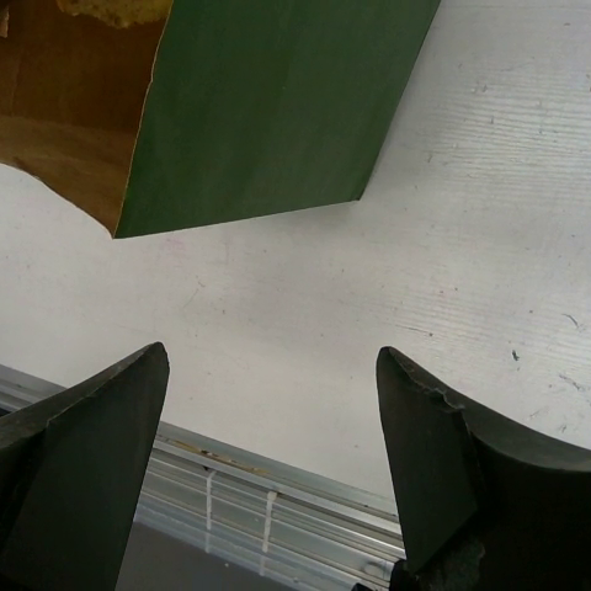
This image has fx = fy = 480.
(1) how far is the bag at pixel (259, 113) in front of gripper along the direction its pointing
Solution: That'd be 8.1 centimeters.
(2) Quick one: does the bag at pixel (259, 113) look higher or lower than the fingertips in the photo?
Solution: The bag at pixel (259, 113) is higher in the photo.
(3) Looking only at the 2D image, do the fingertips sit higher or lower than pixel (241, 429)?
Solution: The fingertips are higher in the 2D image.
